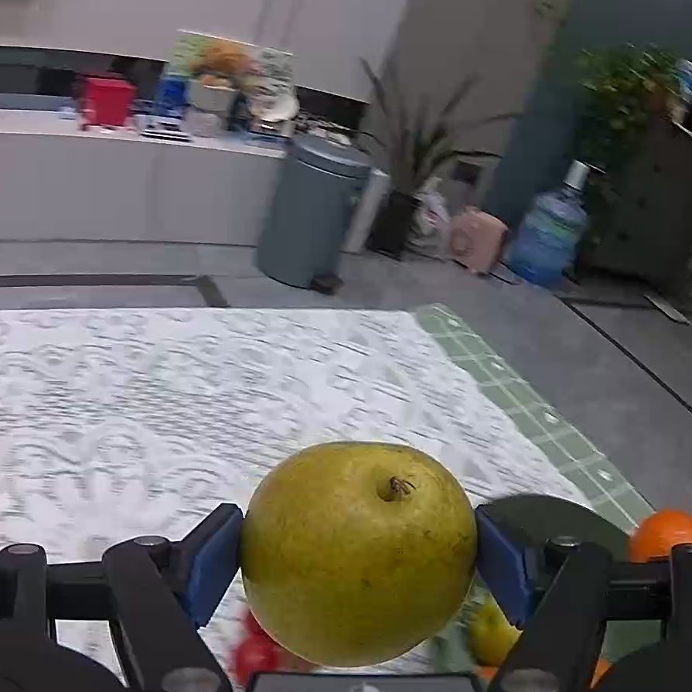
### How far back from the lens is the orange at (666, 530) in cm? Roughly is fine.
23cm

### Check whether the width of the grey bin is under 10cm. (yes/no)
no

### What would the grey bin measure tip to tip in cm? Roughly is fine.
42cm

